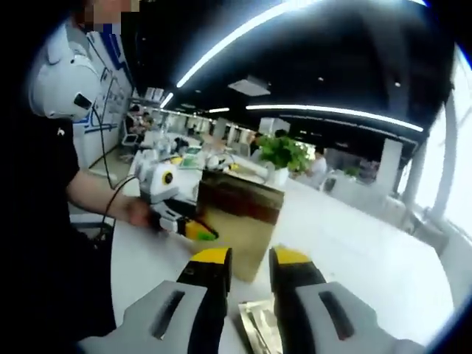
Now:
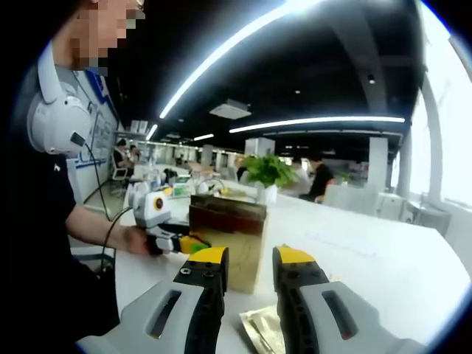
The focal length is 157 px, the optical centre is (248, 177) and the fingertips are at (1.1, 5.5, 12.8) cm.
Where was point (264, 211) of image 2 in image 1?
[281, 198]
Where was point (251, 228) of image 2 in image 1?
[263, 215]
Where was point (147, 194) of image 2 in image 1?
[157, 166]
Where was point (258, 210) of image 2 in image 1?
[273, 196]
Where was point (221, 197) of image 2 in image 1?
[232, 174]
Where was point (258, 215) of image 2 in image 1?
[274, 204]
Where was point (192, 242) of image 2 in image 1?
[197, 229]
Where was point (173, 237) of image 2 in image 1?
[179, 219]
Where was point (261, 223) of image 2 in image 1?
[275, 211]
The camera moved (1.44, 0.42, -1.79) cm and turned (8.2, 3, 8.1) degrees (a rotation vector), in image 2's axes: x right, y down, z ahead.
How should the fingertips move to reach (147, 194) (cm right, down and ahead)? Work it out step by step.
Match in image 1: (157, 166)
Lens distortion: too large to triangulate
Depth ≈ 25.9 cm
Right of the camera ≈ -19.6 cm
Down from the camera ≈ 3.3 cm
From the fingertips = (right, down, depth) - fingertips = (-19.6, 3.3, 25.9) - (1.1, 5.5, 12.8) = (-20.7, -2.2, 13.1) cm
Between the fingers? no
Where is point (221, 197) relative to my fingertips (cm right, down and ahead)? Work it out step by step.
Match in image 1: (232, 174)
Lens distortion: small
With the camera's turn undone = (232, 174) rotated by (-8.2, -3, -8.1) degrees = (225, 199)
Shift in x = 225 - 221 = 4 px, too small to triangulate
Depth ≈ 23.9 cm
Right of the camera ≈ -4.1 cm
Down from the camera ≈ 3.2 cm
From the fingertips = (right, down, depth) - fingertips = (-4.1, 3.2, 23.9) - (1.1, 5.5, 12.8) = (-5.2, -2.3, 11.1) cm
Between the fingers? no
